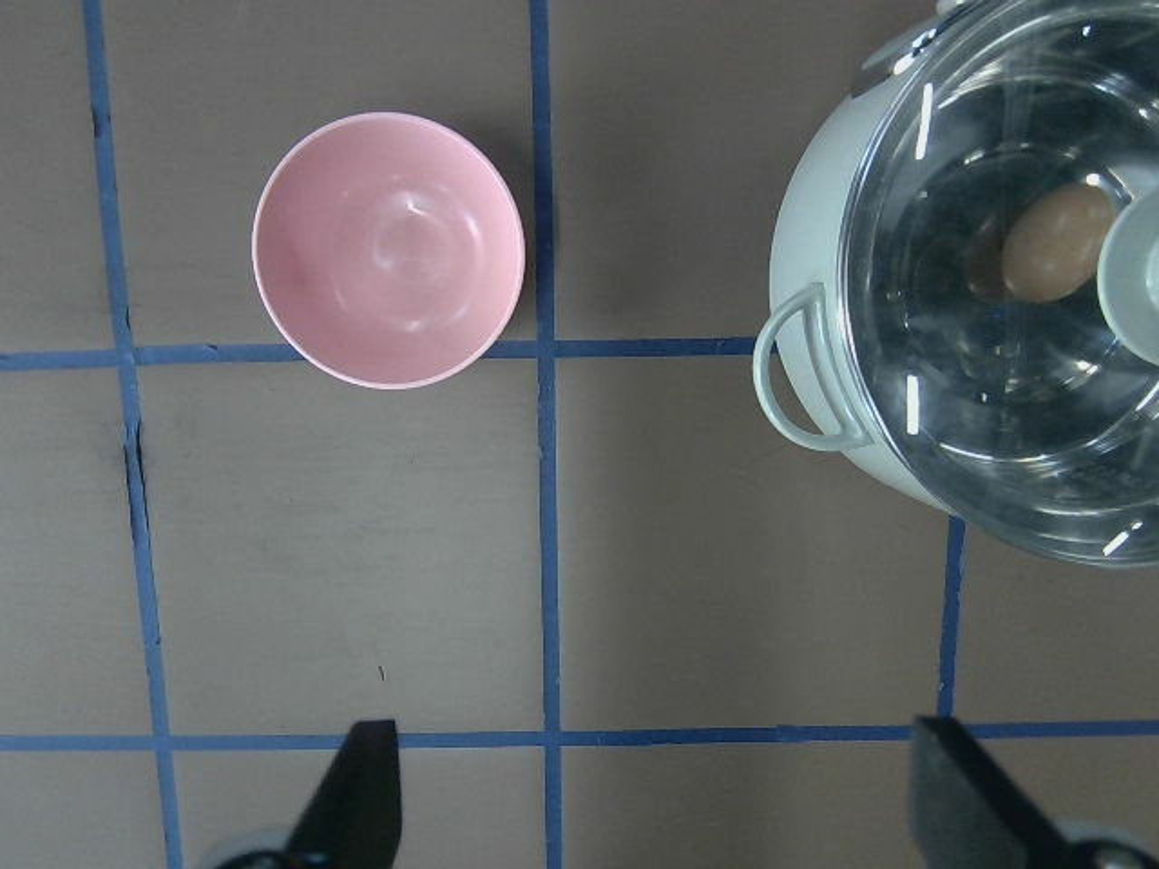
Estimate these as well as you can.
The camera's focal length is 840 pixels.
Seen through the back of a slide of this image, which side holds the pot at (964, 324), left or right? left
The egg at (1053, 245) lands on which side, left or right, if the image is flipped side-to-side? left
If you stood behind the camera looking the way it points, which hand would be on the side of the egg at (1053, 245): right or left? right
